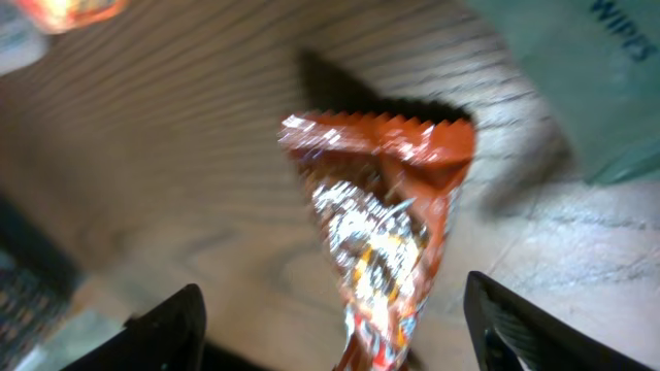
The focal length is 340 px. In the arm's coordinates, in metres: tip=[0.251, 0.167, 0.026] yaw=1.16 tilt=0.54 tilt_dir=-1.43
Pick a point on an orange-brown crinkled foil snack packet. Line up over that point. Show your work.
Orange-brown crinkled foil snack packet: pixel (384, 164)
Going straight down, the gripper lands at: (352, 260)
Gap right in the image ≈ 0.003 m
Gap up in the image ≈ 0.032 m
Image right, in the arm's axes = (cos(yaw), sin(yaw)) = (cos(1.16), sin(1.16)) = (0.399, 0.917)
Image up, in the arm's axes = (-sin(yaw), cos(yaw)) = (-0.917, 0.399)
Move = gap right × image right + gap up × image up = 0.003 × (0.399, 0.917) + 0.032 × (-0.917, 0.399) = (-0.028, 0.016) m
Target = tip + move = (0.251, 0.167) + (-0.028, 0.016) = (0.223, 0.183) m
Distance to move = √((-0.028)² + 0.016²) = 0.032 m
Lined up already (within 0.02 m)? 0.032 ≥ 0.02, so no
